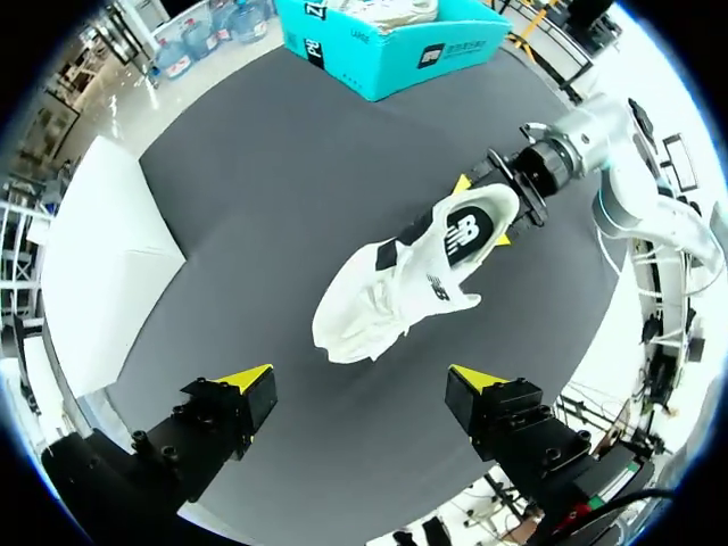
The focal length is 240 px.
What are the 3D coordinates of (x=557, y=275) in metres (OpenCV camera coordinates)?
(0.372, -0.006, 0.345)

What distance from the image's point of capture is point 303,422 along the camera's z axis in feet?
1.012

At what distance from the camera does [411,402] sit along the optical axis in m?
0.320

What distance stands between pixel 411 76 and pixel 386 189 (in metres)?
0.229

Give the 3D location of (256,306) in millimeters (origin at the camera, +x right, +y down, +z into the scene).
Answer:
(-146, 38, 309)

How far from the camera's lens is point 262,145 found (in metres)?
0.314

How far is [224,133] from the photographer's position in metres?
0.309

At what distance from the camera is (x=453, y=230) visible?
0.948ft

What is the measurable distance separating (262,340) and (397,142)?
1.170ft

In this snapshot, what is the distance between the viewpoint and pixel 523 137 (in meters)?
0.351

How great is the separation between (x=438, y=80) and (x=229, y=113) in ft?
1.334

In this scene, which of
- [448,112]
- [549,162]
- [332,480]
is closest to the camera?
[549,162]

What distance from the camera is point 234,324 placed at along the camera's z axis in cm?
30.6

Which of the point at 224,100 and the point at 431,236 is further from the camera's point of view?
the point at 224,100

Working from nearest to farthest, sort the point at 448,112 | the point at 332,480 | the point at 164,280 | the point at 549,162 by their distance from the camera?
the point at 549,162
the point at 164,280
the point at 332,480
the point at 448,112

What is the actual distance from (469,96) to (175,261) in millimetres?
601

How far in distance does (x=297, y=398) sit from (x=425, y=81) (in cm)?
59.8

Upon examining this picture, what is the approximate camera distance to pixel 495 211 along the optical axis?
10.42 inches

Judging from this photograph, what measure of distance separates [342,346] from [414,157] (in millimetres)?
289

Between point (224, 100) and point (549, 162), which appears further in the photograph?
point (224, 100)

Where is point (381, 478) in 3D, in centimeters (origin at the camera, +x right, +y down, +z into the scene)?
(3.4, 34.9, 31.3)

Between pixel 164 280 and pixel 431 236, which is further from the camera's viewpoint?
pixel 164 280

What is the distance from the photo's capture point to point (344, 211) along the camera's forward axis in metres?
0.321
